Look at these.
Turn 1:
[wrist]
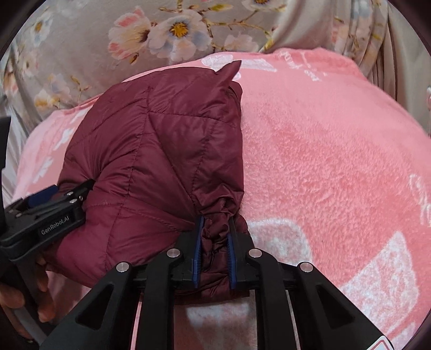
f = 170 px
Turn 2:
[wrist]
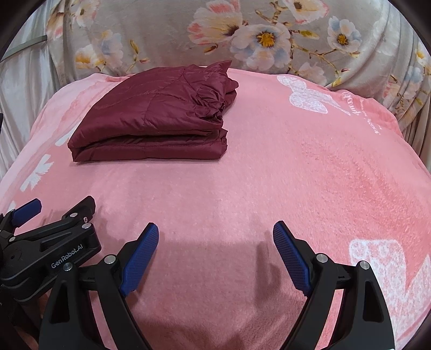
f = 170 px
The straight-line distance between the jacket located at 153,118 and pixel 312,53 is 61.9 centimetres.
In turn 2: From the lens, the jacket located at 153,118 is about 16.6 centimetres away.
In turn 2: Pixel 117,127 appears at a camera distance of 16.6 centimetres.
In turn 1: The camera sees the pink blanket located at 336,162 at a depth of 14.3 centimetres.
